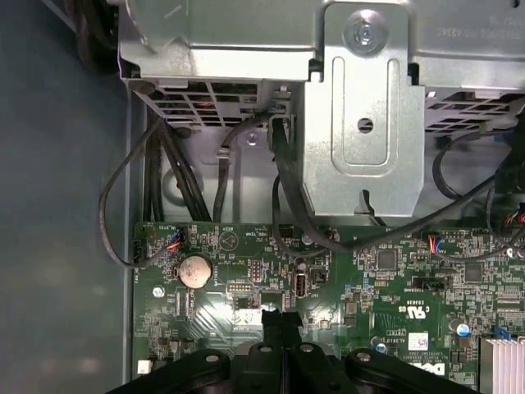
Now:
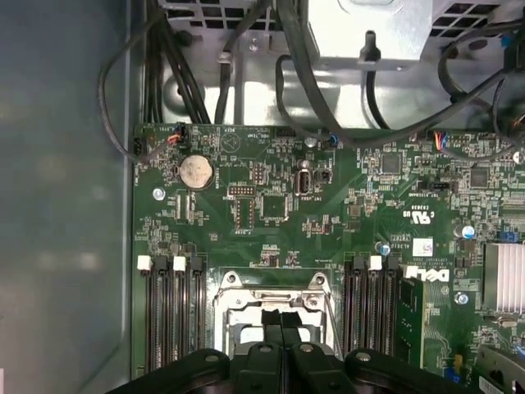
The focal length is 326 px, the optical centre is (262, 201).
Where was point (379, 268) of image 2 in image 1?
hidden
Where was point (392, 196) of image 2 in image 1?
[388, 292]
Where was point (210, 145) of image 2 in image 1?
[209, 244]
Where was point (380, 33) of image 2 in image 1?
[373, 192]
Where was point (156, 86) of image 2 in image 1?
[155, 180]
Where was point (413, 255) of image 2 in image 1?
[409, 349]
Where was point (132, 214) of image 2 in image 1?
[132, 312]
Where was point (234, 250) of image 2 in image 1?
[232, 346]
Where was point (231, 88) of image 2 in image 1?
[230, 180]
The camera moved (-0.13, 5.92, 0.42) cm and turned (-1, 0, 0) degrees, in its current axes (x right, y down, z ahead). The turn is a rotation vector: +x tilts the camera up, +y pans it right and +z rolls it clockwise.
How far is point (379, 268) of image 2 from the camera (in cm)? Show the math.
Match in image 1: hidden, so can't triangulate
Depth by eye ≈ 19.2 cm
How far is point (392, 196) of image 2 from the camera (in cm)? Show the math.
Match in image 1: (388, 292)
Lens distortion: small
With the camera's turn undone = (388, 292) rotated by (1, 0, 0) degrees = (387, 286)
Shift in y = 286 − 196 = 90 px
Pixels from centre = 286 − 201 = 85 px
Depth = (focal length × move down − pixels from centre × move ahead) ÷ shift = (326 × 5.92 − 85 × 0.42) ÷ 90 = (1929.92 − 35.7) ÷ 90 = 1894.22 ÷ 90 = 21.0 cm
